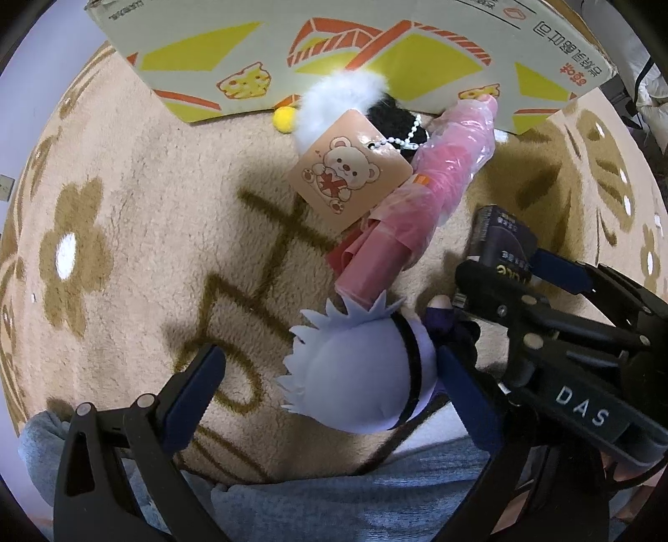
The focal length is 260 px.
Give the depth of the point at (282, 442) relative to the camera. (in cm)

about 12.9 cm

Estimate how far from the lens the point at (441, 119) is. (in cm)

about 10.2 cm

What's the distance to the point at (370, 287) from the camera position in cm?

about 9.3 cm

Judging from the image, how far is the point at (282, 442) from the point at (441, 119) in cm?

about 19.9 cm

